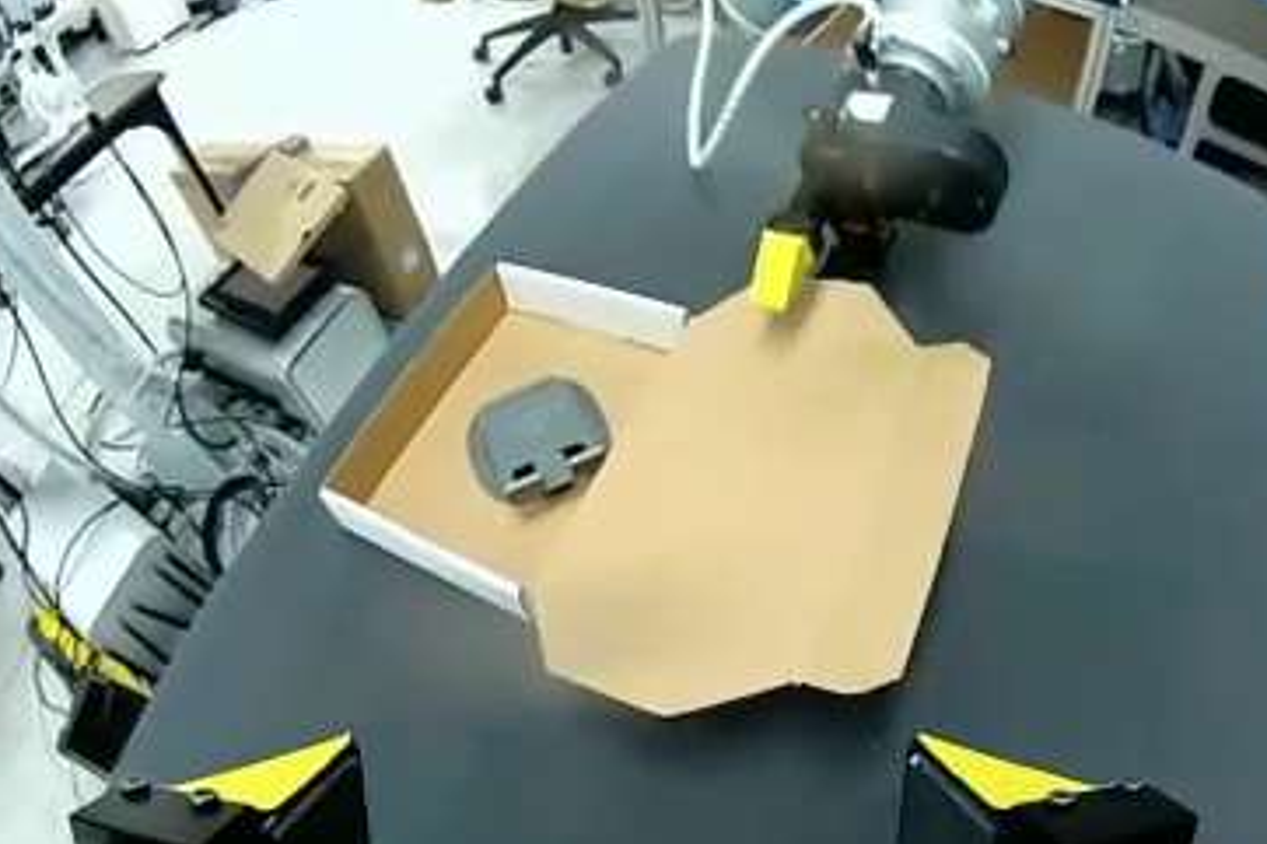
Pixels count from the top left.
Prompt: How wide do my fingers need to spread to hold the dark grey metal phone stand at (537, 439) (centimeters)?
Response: Around 8.2 cm.

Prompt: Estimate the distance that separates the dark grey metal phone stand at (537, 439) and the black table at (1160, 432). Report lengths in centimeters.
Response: Around 40.1 cm.

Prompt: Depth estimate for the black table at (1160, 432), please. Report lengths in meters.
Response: Around 0.396 m.

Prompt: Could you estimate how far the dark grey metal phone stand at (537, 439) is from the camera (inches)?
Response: Around 16.5 in.

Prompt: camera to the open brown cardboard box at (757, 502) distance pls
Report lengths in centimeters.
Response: Around 34.0 cm.

